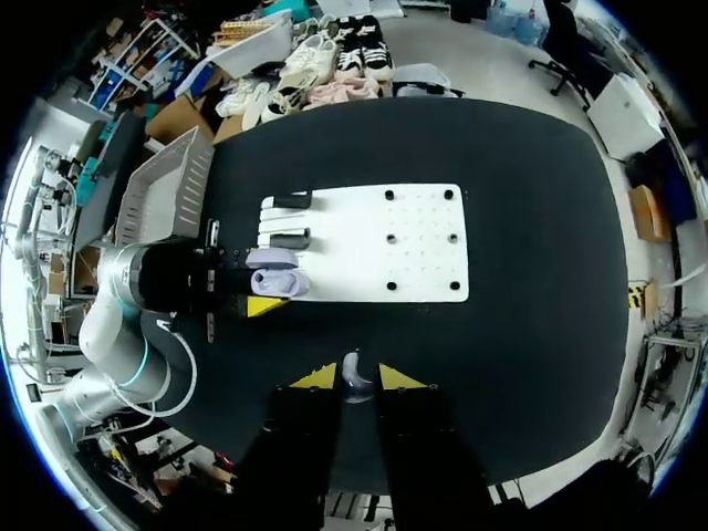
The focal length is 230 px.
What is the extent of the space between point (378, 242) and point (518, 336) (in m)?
0.238

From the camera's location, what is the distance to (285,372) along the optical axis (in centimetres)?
32.1

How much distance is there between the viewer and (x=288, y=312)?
1.068 feet

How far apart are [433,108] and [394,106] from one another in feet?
0.220

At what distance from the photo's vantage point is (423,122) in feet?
1.014

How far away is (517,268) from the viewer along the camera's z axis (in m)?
0.271

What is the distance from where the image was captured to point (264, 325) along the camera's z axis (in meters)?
0.332

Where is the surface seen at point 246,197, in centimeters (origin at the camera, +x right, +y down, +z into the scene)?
(-19.7, -14.1, 35.8)

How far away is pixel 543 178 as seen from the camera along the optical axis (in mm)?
266

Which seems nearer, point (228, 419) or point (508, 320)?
point (508, 320)

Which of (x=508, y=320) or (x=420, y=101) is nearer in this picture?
(x=508, y=320)

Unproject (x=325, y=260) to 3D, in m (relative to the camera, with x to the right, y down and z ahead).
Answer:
(-0.044, -0.023, 0.312)

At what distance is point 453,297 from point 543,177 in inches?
10.36

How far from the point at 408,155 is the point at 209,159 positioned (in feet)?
1.341

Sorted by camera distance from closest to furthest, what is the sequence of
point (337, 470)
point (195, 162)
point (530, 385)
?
point (530, 385)
point (337, 470)
point (195, 162)

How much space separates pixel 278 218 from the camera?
13.06 inches

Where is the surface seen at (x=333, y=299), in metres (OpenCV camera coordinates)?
(-0.033, 0.028, 0.306)

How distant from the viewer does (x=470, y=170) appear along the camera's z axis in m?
0.291

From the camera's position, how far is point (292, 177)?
0.342 m

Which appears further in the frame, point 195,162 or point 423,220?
point 195,162

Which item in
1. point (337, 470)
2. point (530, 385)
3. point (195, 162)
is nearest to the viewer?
point (530, 385)

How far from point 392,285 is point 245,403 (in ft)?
1.059

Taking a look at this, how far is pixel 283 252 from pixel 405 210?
182 mm
